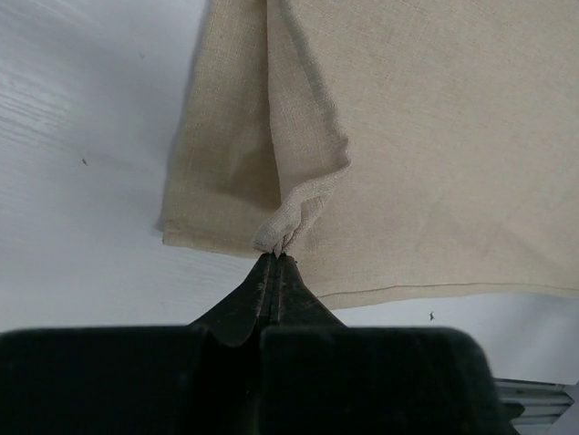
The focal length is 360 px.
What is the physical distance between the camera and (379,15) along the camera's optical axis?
0.588ft

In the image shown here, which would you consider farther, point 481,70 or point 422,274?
point 422,274

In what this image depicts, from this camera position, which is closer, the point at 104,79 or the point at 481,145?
the point at 104,79

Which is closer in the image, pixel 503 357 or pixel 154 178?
pixel 154 178

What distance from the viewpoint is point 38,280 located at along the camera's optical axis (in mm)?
181

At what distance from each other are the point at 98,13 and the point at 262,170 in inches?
3.92

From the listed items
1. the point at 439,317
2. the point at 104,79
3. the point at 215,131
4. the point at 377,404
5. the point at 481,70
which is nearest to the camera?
the point at 377,404

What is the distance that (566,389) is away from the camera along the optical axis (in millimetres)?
637

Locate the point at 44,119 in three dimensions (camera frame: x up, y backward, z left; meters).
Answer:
(0.041, -0.150, 0.103)

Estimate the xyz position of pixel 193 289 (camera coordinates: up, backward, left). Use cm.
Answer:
(-4.4, -21.9, 5.9)

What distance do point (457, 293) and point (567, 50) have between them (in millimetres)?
207

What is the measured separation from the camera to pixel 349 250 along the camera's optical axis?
24.7 cm

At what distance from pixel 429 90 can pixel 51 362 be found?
229mm

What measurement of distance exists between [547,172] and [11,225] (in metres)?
0.372

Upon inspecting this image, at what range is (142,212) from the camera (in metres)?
0.185

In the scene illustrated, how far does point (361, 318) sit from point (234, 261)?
135mm

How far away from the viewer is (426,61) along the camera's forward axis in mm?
203

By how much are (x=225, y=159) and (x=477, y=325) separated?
0.341 metres

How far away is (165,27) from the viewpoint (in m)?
0.151

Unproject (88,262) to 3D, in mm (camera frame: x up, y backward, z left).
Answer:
(-23, -186, 105)

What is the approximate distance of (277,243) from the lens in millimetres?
143

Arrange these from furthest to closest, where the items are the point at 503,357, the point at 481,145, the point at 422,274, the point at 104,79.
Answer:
the point at 503,357 → the point at 422,274 → the point at 481,145 → the point at 104,79

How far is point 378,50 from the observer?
0.621ft
